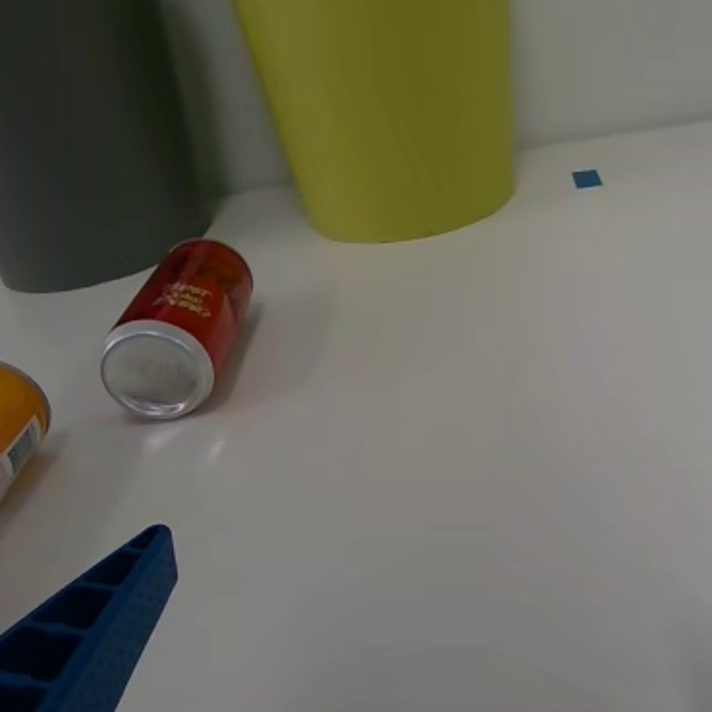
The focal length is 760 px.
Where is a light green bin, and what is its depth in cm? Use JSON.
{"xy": [375, 49], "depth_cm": 44.6}
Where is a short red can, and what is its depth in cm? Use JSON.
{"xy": [176, 327], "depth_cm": 33.6}
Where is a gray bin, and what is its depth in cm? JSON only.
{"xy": [74, 126], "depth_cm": 47.8}
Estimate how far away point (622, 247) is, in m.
0.452
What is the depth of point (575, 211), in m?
0.513
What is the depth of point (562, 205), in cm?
52.8
